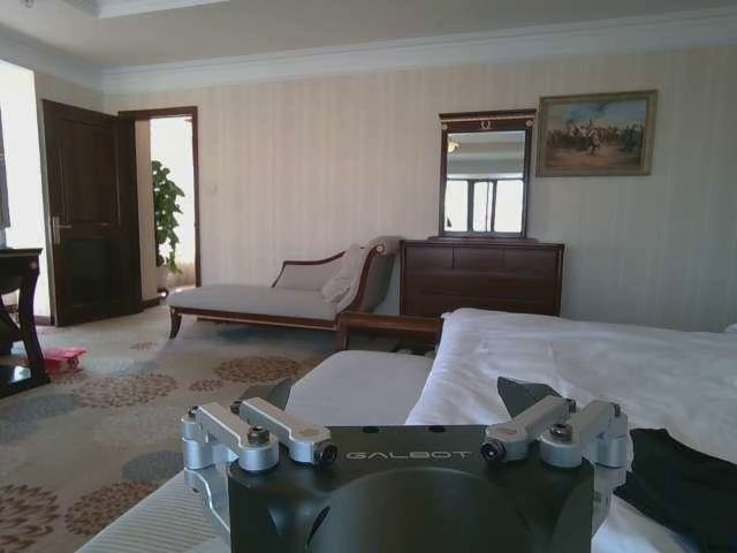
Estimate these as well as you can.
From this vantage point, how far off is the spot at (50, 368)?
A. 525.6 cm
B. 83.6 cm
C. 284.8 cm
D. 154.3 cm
C
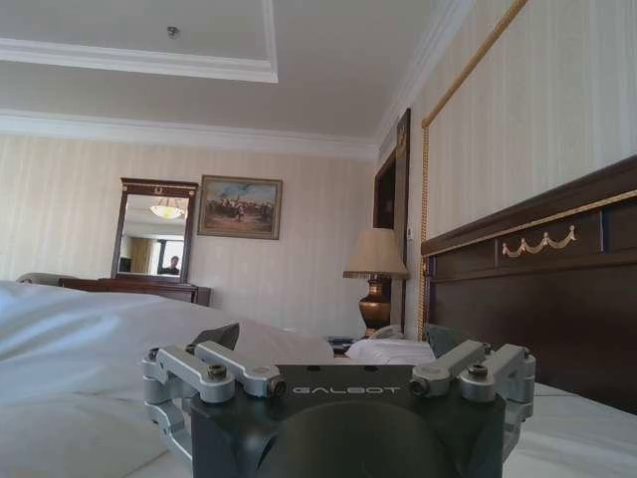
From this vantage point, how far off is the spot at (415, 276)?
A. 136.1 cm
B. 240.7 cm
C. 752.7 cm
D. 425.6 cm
B
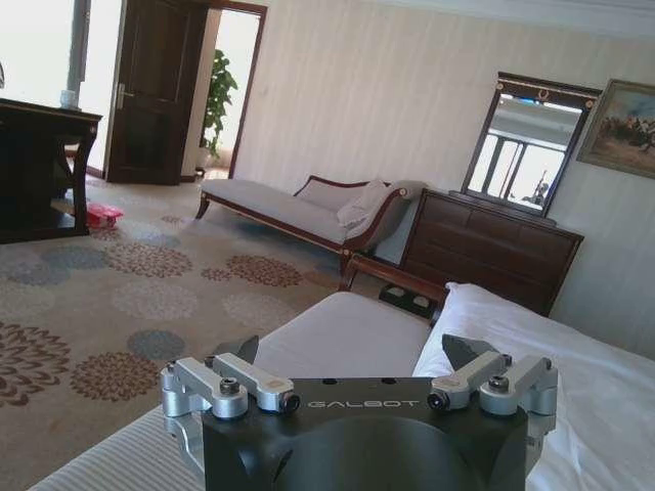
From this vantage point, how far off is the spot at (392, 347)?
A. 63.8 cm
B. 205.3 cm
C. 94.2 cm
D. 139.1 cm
D
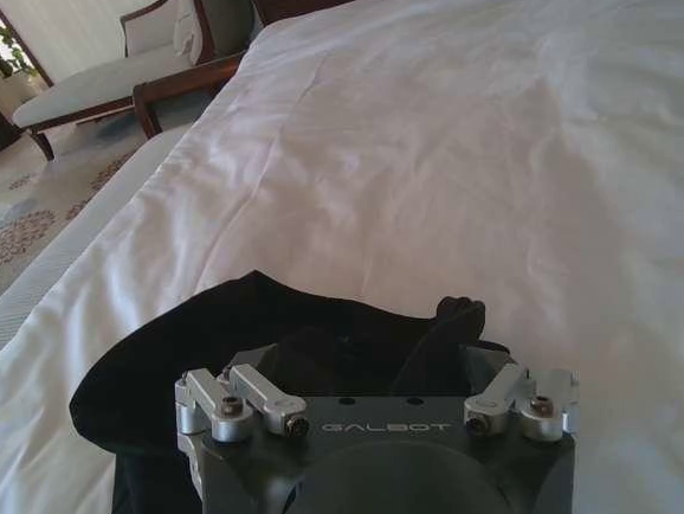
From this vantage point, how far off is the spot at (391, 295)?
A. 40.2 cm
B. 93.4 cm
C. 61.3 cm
A
